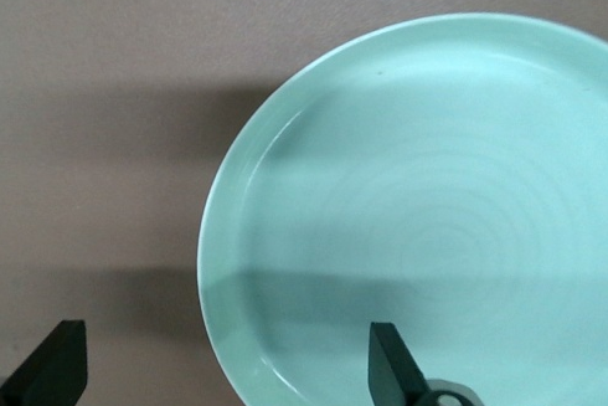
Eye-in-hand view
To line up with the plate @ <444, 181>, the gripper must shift right.
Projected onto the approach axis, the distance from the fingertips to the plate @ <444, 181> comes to 21 millimeters.
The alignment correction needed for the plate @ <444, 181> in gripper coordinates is 80 millimeters to the right and 49 millimeters up.
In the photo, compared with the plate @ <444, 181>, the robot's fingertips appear lower.
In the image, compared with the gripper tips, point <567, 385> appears lower.
